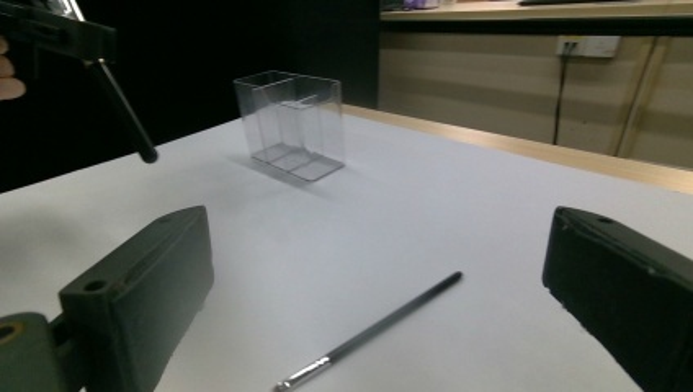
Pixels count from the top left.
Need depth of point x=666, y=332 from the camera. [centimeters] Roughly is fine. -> 6
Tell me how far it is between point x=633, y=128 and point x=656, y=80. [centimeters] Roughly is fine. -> 16
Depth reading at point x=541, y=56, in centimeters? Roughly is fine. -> 130
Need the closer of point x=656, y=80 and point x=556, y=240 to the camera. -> point x=556, y=240
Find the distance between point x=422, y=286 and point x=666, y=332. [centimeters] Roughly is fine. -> 19
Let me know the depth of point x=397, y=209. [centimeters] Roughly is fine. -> 34
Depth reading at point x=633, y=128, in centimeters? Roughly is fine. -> 122
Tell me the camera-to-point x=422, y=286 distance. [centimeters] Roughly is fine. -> 25
